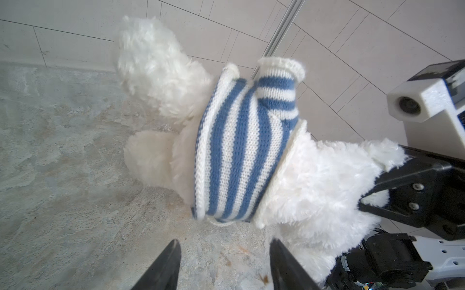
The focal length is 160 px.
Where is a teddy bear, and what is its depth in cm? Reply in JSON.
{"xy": [238, 156], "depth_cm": 12.4}
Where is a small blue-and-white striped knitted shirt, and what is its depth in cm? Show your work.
Pixel: (251, 114)
Edges: (207, 214), (272, 67)
Apparent span = √((272 - 207)² + (214 - 67)²) = 161 px
Physical span ≈ 11.5 cm
Depth = focal length · physical span / apparent span = 160 · 11.5 / 161 = 11.4 cm
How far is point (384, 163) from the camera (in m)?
0.164
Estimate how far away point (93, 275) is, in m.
0.229
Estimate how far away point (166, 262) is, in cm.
7.3
